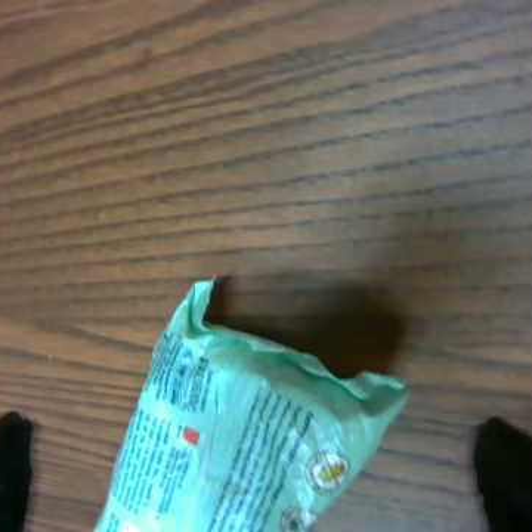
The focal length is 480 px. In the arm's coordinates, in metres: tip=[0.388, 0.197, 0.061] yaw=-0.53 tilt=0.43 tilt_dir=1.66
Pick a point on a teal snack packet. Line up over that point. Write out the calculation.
Teal snack packet: pixel (256, 433)
Spot straight below the gripper: (300, 384)
Error right in the image ≈ -0.012 m
Error up in the image ≈ -0.014 m
Image right, in the arm's axes = (cos(yaw), sin(yaw)) = (cos(-0.53), sin(-0.53)) = (0.863, -0.506)
Image up, in the arm's axes = (-sin(yaw), cos(yaw)) = (0.506, 0.863)
Move = error right × image right + error up × image up = -0.012 × (0.863, -0.506) + (-0.014) × (0.506, 0.863) = (-0.017, -0.006) m
Target = tip + move = (0.388, 0.197) + (-0.017, -0.006) = (0.371, 0.191) m
Distance to move = √((-0.017)² + (-0.006)²) = 0.018 m
Lined up to begin with (within 0.02 m)? 0.018 < 0.02, so yes
